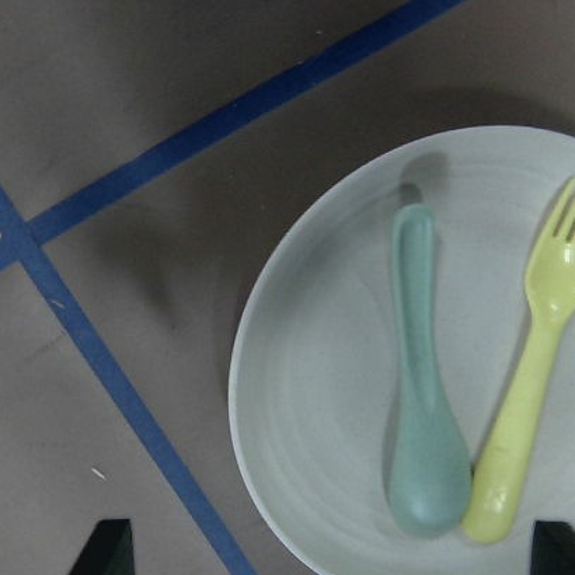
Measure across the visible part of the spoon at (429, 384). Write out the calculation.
Actual size ≈ 14.1 cm
Edges: (429, 208), (429, 536)
Apparent size = 536 − 208 = 328 px
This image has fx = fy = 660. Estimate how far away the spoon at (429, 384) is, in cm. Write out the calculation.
Distance = focal length × actual size / apparent size = 660 × 14.1 / 328 = 28.4 cm
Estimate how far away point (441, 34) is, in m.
0.255
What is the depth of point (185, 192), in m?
0.262
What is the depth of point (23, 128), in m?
0.250
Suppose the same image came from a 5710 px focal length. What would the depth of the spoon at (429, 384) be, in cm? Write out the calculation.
Distance = focal length × actual size / apparent size = 5710 × 14.1 / 328 = 245.5 cm
